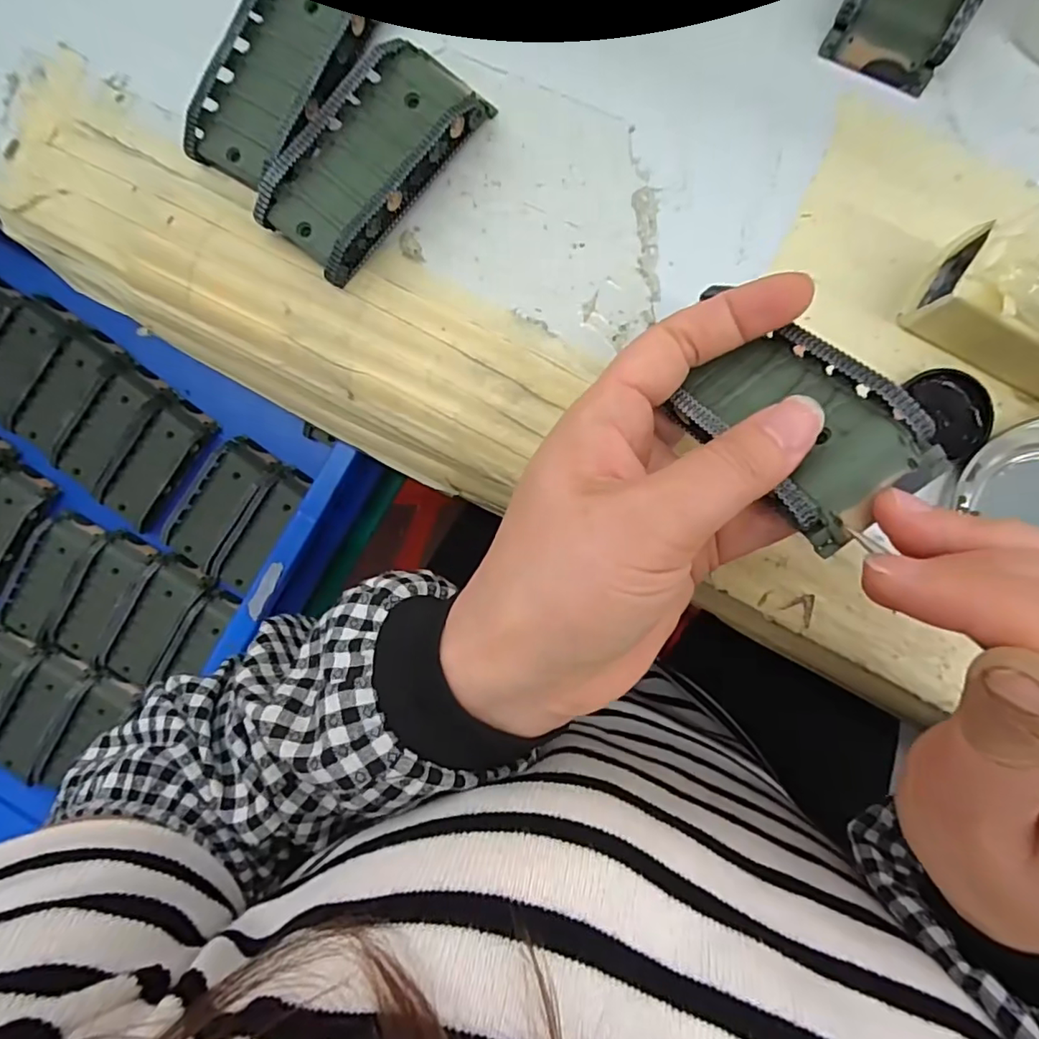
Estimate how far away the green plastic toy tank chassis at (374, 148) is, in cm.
22.6
